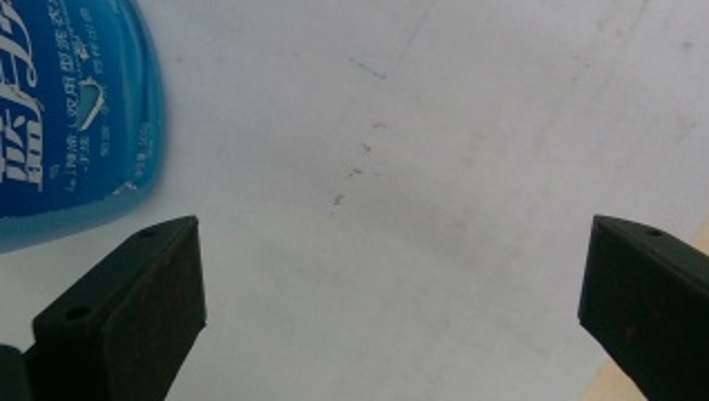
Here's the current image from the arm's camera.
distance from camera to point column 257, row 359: 18.2cm
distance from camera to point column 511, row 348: 17.8cm
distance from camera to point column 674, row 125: 16.7cm
